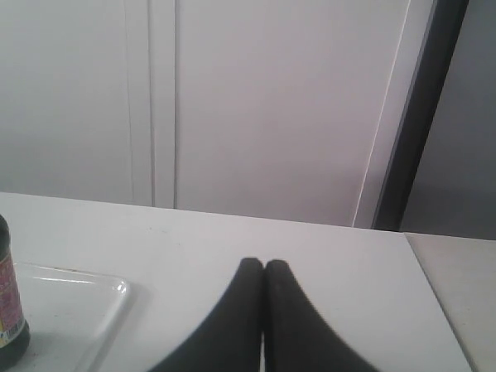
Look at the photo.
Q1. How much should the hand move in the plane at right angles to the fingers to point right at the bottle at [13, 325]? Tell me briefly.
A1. Shift it 9.9 inches to the left and 8.2 inches down.

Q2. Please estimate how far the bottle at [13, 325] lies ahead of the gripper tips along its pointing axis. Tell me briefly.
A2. 9.5 inches ahead.

